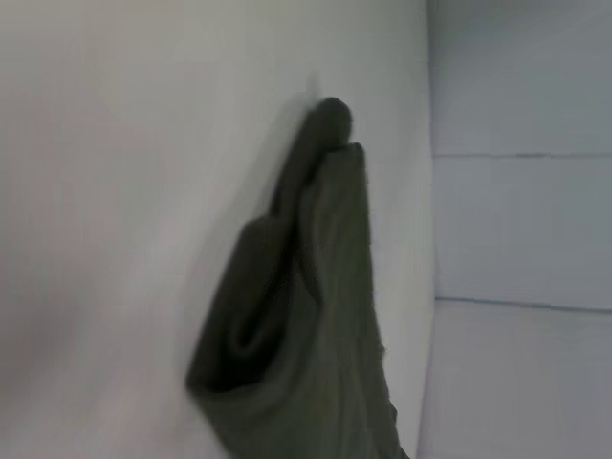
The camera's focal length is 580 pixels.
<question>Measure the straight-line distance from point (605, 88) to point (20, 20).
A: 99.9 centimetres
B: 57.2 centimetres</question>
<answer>A</answer>
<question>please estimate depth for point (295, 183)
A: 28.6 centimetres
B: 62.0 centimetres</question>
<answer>A</answer>
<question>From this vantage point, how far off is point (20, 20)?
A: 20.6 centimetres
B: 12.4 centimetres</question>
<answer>B</answer>
